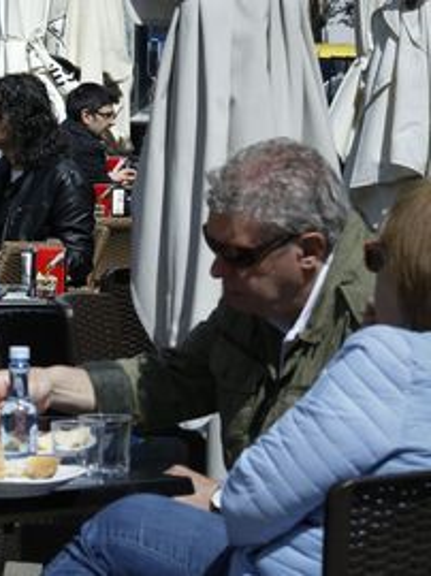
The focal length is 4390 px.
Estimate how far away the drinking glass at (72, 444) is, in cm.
854.7
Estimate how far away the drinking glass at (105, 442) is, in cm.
849.9
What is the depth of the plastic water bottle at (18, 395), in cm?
876.3
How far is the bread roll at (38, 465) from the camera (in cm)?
812.7
